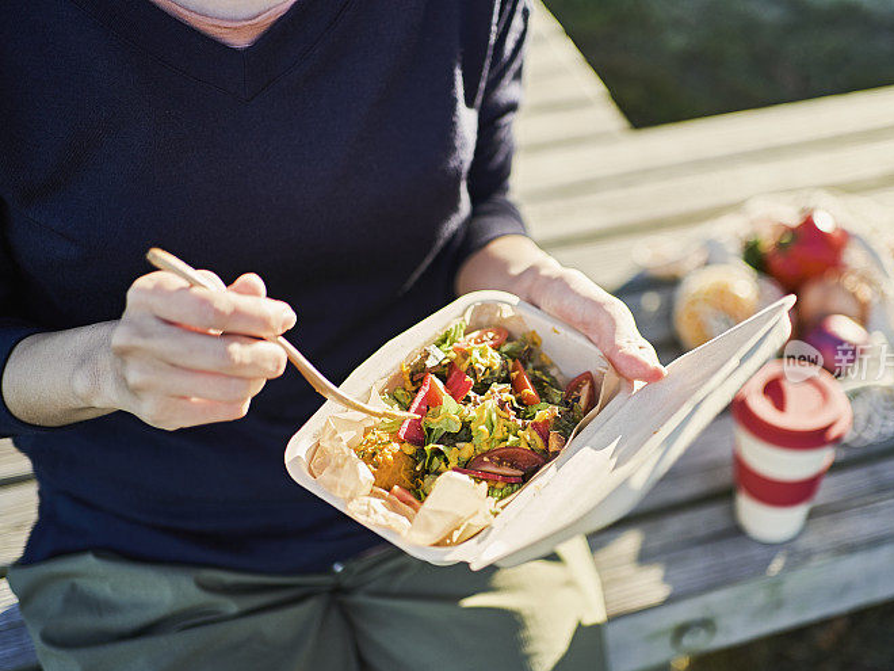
> What's the end-to-end length of the cup lid seen at (794, 407)?
1. 13.7 cm
2. 8.5 cm
2
> Determine whether the red and white striped cup is narrower than 4 cm.
1. Yes
2. No
2
> Grasp planning: width of the salad?
1. 14.2 cm
2. 7.7 cm
1
> If I'm looking through this camera, how far away is the salad?
1. 123.6 cm
2. 240.6 cm
3. 63.5 cm
4. 468.2 cm
3
> How long is the red and white striped cup please?
1. 6.5 cm
2. 26.6 cm
3. 3.2 cm
4. 13.1 cm
4
